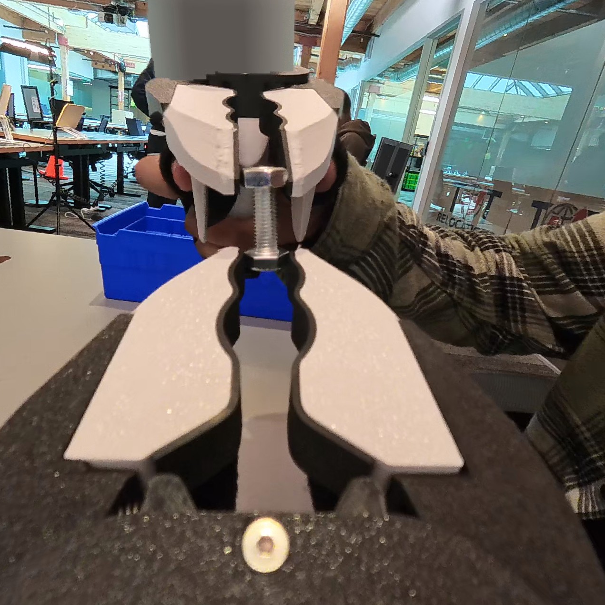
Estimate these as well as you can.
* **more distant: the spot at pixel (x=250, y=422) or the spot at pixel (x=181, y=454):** The spot at pixel (x=250, y=422)
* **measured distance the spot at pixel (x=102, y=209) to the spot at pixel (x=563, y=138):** 4.420 metres
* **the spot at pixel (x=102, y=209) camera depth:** 3.995 metres
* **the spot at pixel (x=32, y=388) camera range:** 0.320 metres
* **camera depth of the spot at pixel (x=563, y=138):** 3.305 metres
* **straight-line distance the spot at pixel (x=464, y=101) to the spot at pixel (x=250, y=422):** 4.728 metres
